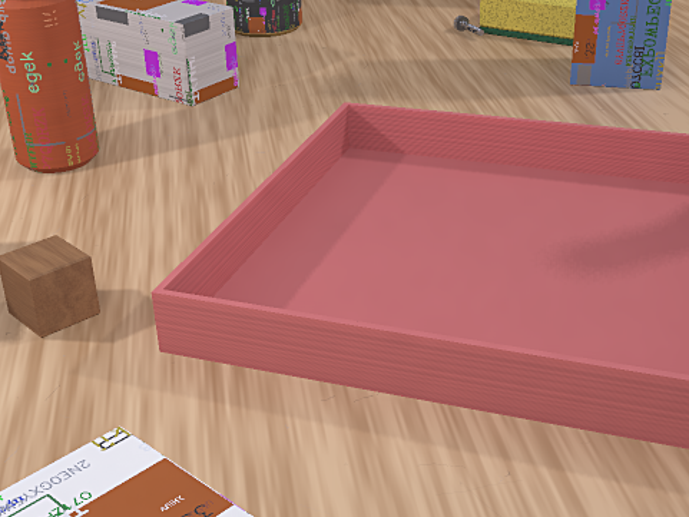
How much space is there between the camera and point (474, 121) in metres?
0.758

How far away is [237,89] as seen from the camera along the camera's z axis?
3.063 feet

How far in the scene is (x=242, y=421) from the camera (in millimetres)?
511

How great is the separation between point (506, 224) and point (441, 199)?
0.176 feet

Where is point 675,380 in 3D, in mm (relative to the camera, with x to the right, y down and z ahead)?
(143, 53, 470)

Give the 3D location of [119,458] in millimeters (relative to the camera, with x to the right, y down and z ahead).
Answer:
(-97, 87, 462)

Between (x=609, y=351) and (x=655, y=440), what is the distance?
0.072 meters

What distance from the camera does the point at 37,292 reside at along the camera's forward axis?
57.1 centimetres

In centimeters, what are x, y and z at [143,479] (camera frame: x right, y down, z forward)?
(-8.5, 9.3, 44.9)

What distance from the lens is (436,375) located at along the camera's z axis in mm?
513

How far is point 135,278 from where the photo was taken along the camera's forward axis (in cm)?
64.0

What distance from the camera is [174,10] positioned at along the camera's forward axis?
0.900m

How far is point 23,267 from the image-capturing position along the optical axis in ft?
1.893

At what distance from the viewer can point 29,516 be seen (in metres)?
0.430
